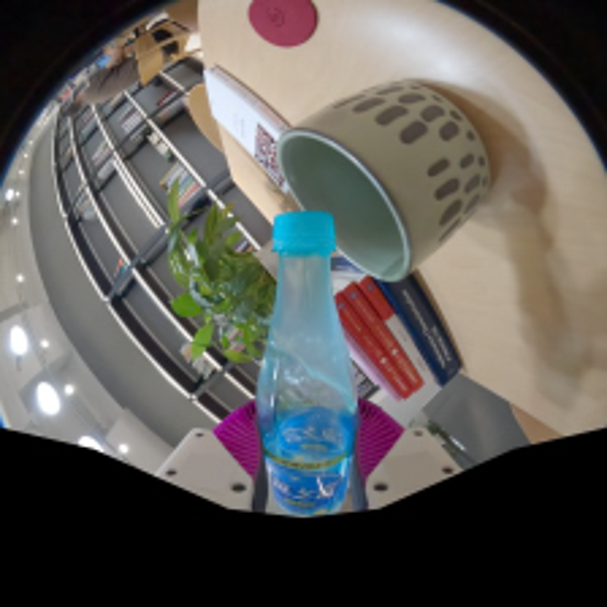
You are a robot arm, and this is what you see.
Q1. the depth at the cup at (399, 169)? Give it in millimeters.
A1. 66 millimeters

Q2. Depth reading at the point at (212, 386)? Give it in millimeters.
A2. 1973 millimeters

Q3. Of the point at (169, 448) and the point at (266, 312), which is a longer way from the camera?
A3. the point at (169, 448)

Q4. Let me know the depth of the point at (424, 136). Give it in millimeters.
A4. 65 millimeters

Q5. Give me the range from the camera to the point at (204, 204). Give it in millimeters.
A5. 1662 millimeters

